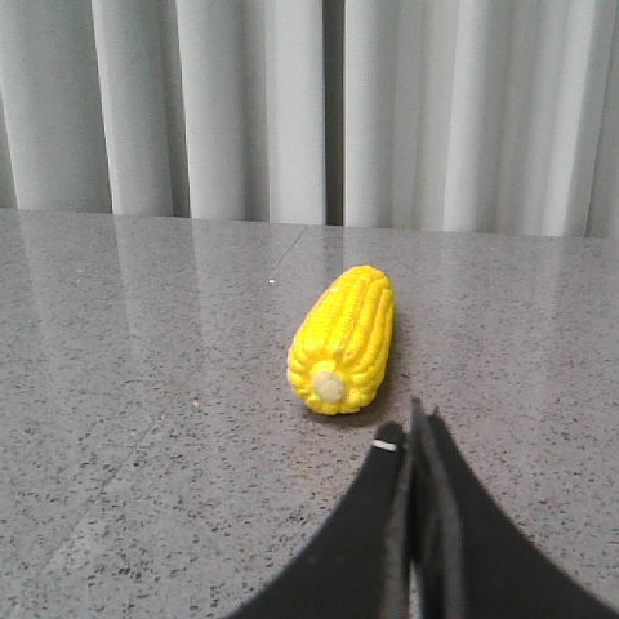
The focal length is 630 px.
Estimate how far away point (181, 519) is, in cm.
25.5
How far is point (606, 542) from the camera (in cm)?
25.2
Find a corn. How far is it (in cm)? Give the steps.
Pixel: (341, 343)
Endpoints: (303, 321), (388, 359)
Apparent span = sqrt((388 - 303)^2 + (359 - 321)^2) = 93 px
Actual span: about 4.9 cm
Distance = focal length * actual span / apparent span = 630 * 4.9 / 93 = 33.2 cm
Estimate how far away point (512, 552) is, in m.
0.072
